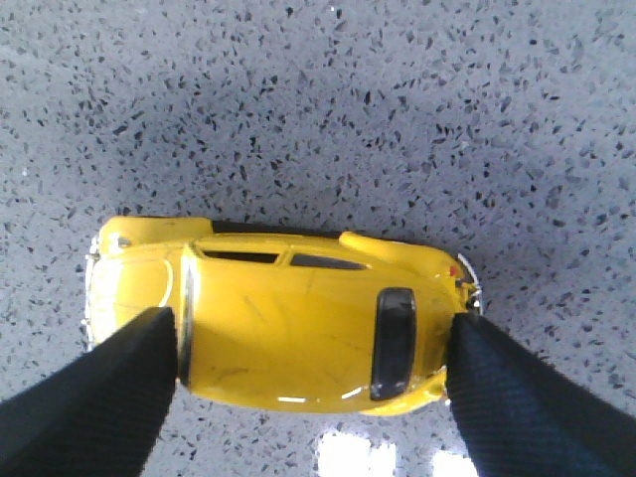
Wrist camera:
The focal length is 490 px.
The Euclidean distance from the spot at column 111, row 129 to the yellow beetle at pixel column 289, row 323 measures 9.0 centimeters.
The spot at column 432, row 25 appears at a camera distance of 13.9 centimeters.
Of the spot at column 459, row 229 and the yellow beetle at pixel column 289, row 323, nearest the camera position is the yellow beetle at pixel column 289, row 323.
